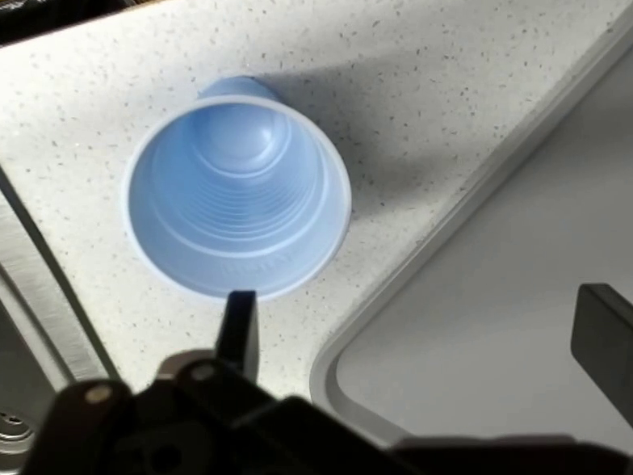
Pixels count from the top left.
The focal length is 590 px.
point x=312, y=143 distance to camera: 315 mm
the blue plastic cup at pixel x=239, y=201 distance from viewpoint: 327 mm
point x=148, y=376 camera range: 419 mm
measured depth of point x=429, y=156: 362 mm
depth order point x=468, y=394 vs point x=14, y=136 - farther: point x=468, y=394
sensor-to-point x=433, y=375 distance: 437 mm
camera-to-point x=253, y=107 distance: 337 mm
